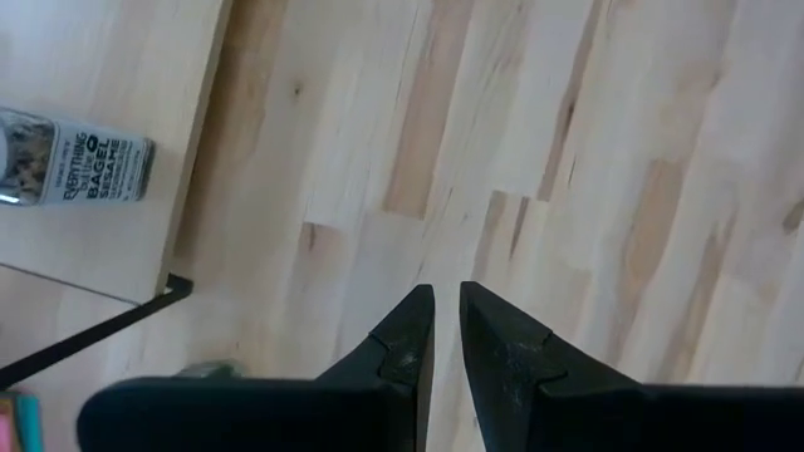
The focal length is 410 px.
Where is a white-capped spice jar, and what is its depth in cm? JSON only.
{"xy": [70, 162], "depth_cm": 19.7}
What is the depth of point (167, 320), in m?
0.31
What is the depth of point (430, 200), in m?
0.30
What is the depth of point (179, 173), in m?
0.26
